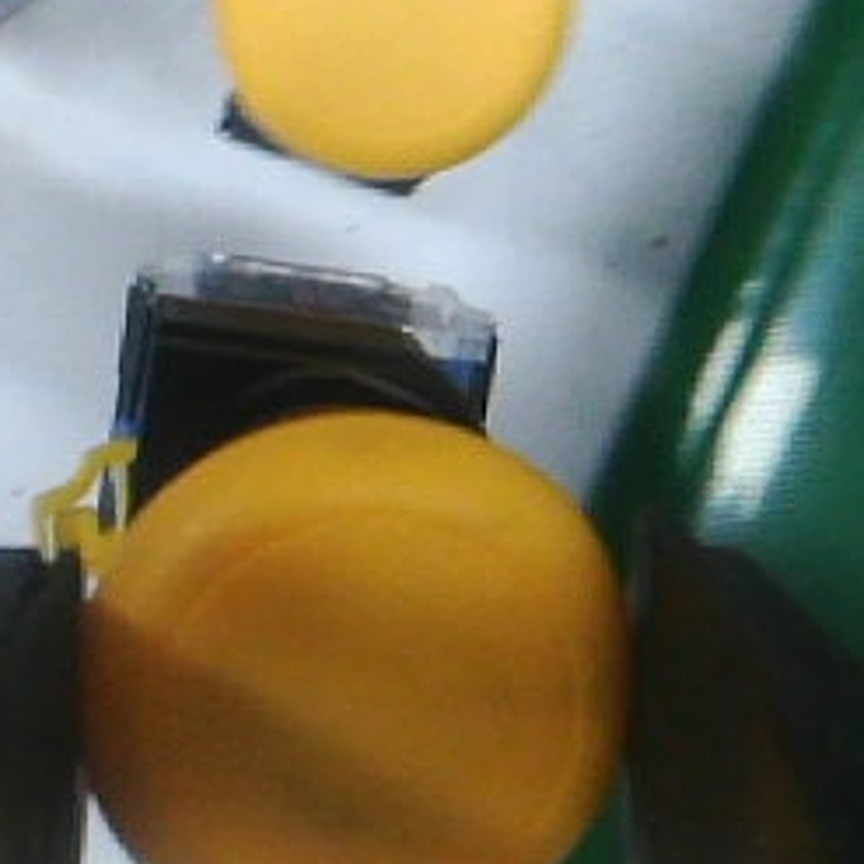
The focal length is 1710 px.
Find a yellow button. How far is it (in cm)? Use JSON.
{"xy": [358, 634], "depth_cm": 11.7}
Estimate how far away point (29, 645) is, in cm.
10.5
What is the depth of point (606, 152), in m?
0.25
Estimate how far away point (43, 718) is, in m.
0.11
